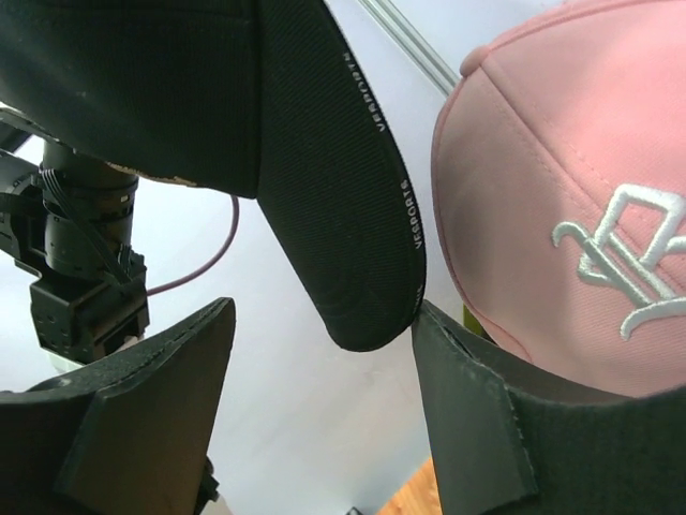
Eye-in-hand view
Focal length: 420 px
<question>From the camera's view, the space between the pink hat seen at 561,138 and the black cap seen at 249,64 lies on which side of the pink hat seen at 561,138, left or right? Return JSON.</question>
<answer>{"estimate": "left"}</answer>
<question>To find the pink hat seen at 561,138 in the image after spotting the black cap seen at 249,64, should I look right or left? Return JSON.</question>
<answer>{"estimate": "right"}</answer>
